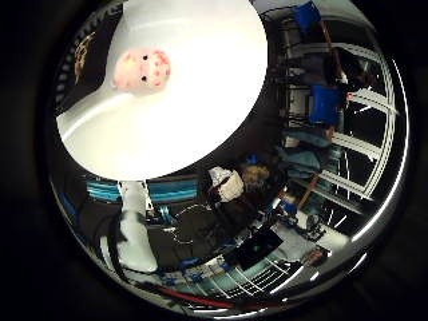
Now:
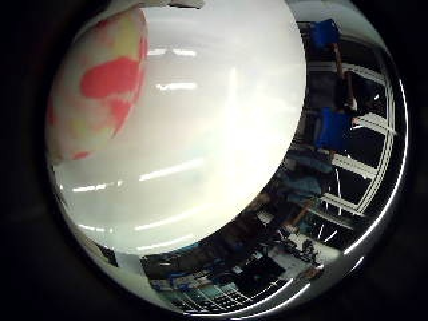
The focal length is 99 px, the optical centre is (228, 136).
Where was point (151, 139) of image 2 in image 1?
[169, 89]
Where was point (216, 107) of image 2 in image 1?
[191, 78]
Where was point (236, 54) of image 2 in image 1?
[198, 57]
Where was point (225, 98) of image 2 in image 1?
[195, 74]
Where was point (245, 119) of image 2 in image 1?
[206, 82]
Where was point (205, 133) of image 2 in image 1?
[188, 87]
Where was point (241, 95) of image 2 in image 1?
[202, 73]
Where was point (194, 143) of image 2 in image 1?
[184, 91]
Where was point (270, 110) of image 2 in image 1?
[223, 78]
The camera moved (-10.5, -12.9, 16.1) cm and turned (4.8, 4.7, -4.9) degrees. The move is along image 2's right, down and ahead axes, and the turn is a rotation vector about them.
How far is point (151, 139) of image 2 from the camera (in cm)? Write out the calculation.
In image 1: (169, 89)
Lens distortion: too large to triangulate
Estimated depth ~ 7.7 cm
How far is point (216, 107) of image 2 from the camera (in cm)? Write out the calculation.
In image 1: (191, 78)
Lens distortion: too large to triangulate
Estimated depth ~ 10.8 cm
